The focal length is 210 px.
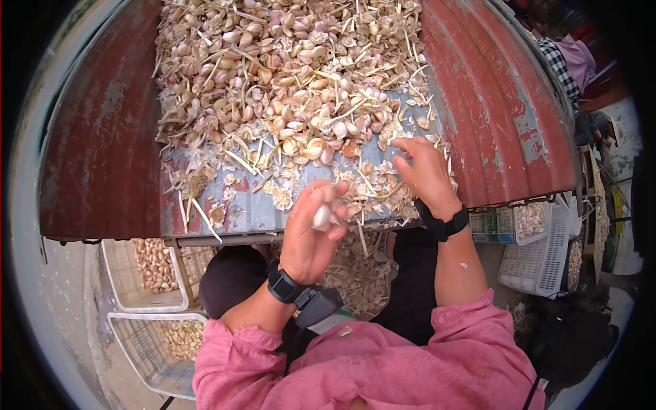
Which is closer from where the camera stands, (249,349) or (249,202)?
(249,349)

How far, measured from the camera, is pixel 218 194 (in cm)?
32.3

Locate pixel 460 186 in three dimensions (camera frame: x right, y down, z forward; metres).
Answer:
(0.257, -0.035, 0.348)

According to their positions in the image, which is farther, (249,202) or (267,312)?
(249,202)

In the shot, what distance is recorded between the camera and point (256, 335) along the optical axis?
22.5 cm

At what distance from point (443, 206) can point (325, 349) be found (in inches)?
12.50

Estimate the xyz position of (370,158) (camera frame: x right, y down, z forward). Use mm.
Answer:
(74, -82, 357)

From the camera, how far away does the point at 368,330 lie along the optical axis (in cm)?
36.3

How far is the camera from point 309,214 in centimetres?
23.2

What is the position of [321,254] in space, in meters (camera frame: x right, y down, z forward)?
(-0.008, 0.060, 0.252)

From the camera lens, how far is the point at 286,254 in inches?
9.53

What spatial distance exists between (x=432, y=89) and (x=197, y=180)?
509mm

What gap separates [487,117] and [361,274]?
0.631 m

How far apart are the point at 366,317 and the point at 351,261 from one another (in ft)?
0.845

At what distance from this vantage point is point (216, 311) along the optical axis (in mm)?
261

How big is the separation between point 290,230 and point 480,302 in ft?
0.981

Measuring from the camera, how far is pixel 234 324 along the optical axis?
232 millimetres

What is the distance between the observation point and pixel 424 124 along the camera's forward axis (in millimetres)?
375

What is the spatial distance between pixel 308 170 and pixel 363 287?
1.809 feet

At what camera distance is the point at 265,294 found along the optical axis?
9.58 inches
